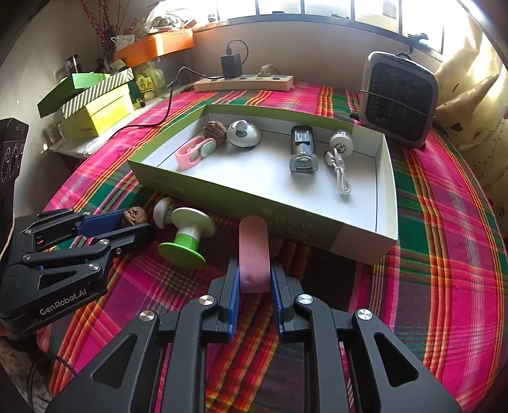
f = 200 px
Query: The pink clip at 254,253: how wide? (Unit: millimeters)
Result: I'd say 18 mm.
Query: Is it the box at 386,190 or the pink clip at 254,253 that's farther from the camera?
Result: The box lies farther out.
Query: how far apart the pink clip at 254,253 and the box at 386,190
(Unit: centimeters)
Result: 12.0 cm or so.
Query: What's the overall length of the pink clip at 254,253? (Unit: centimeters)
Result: It comes to about 4.8 cm.
